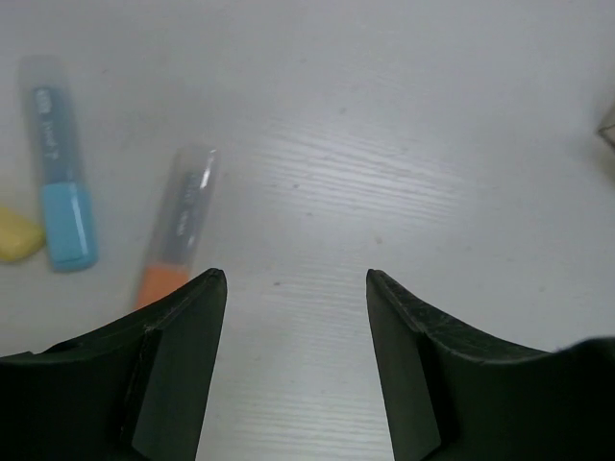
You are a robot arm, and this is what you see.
> If the gripper moves left in the camera's view, relative to the orange highlighter near (178,226) is it heading away from it or toward it?
Toward it
> If you kept only the pixel columns with index below width / 2, would the blue highlighter near (60,173) still be visible?
Yes
> Which direction, right or left, is a sideways-moving arm going if it passes over the orange highlighter near (178,226) before the blue highlighter near (60,173)?
Left
